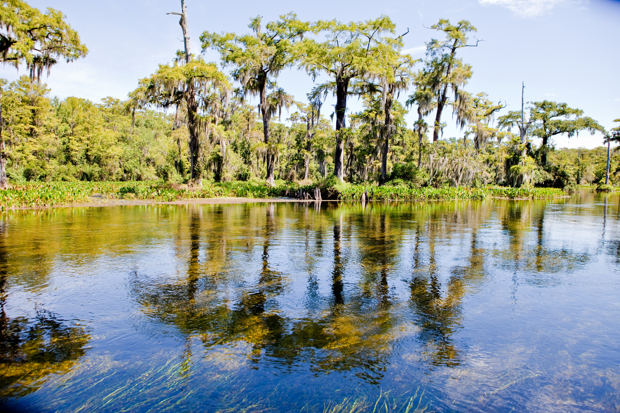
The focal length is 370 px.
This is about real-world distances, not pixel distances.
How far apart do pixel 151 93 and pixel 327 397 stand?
26.9m

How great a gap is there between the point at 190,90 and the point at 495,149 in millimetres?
36818

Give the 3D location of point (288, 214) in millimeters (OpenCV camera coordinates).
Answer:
(-1101, 399, 18828)

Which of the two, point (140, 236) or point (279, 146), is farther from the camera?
point (279, 146)

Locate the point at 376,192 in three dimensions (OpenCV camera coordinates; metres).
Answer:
(5.36, -1.15, 29.70)

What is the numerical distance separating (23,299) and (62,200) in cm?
1956

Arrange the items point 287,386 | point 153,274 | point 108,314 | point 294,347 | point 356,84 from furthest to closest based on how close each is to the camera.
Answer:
point 356,84, point 153,274, point 108,314, point 294,347, point 287,386

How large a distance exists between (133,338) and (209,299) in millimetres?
1460

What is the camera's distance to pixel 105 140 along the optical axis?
132 ft

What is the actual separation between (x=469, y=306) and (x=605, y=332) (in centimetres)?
163

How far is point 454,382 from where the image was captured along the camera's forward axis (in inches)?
143

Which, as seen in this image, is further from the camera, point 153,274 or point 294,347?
point 153,274

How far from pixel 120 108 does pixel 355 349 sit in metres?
61.3

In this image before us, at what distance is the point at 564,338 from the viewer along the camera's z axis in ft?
15.0

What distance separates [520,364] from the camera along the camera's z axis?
397cm

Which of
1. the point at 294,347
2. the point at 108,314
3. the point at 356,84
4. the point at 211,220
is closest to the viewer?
the point at 294,347

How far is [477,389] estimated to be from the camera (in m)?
3.50

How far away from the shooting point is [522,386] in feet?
11.7

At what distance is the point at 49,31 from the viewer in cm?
2314

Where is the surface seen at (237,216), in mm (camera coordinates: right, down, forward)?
(-3493, 468, 17719)

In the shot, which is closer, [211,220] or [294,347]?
[294,347]

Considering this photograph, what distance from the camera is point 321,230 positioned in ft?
42.7

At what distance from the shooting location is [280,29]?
103ft
